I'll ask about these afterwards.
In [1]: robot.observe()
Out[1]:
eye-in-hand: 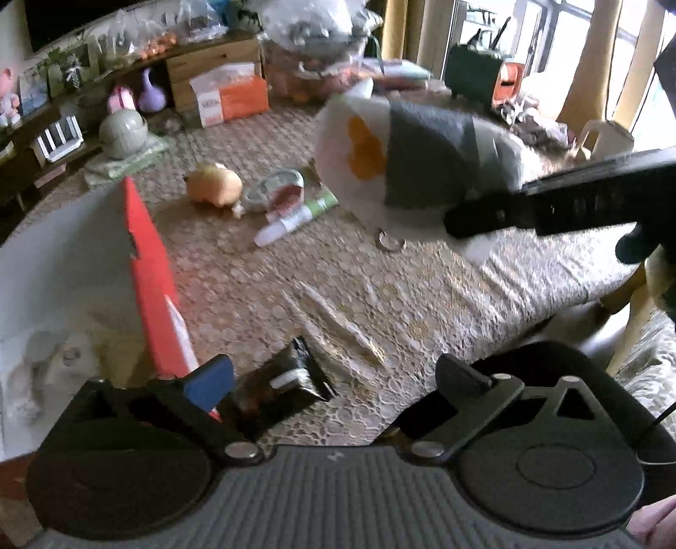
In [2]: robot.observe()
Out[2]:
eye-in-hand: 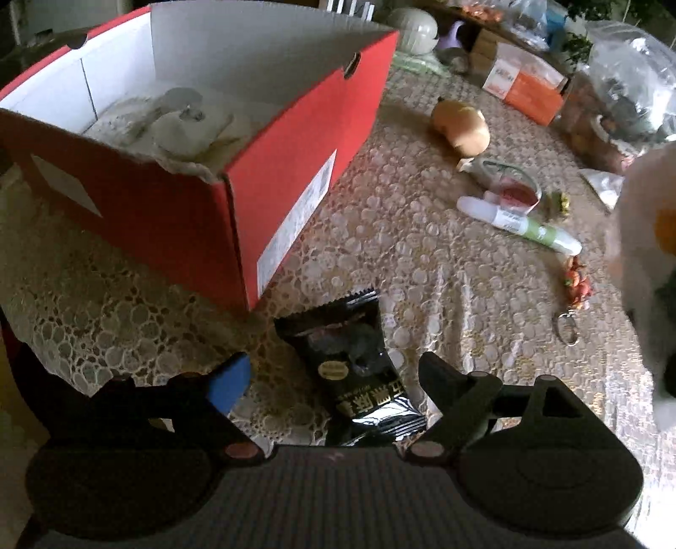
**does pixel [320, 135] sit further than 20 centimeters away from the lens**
No

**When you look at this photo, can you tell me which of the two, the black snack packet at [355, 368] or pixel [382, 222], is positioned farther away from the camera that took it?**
pixel [382, 222]

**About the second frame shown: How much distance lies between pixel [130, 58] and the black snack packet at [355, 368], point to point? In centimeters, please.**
38.2

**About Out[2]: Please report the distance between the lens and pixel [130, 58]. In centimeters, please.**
22.9

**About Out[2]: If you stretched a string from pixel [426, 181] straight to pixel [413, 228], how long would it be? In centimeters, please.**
6.0

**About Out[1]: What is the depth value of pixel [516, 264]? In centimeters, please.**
32.4

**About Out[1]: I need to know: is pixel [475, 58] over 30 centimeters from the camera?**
Yes

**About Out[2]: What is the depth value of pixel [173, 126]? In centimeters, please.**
16.8

